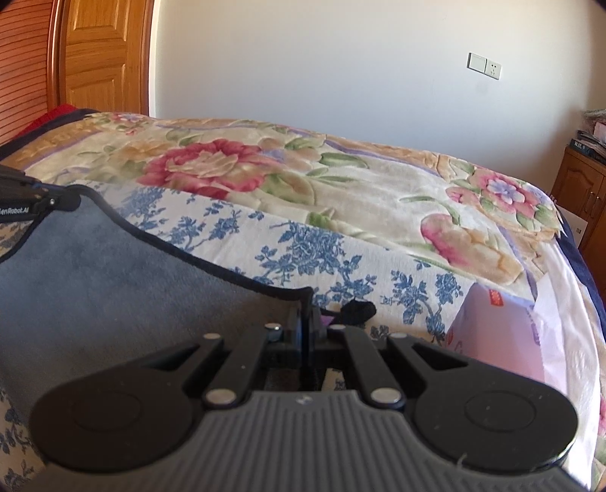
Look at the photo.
sensor-to-point at (414,459) distance:
3.6 centimeters
measured depth of the pinkish packet at (504,332):
11.6 centimeters
estimated depth of the point at (285,173):
45.5 centimeters
viewer distance to the point at (366,224):
34.0 centimeters
the point at (352,95) depth estimate:
118.3 centimeters
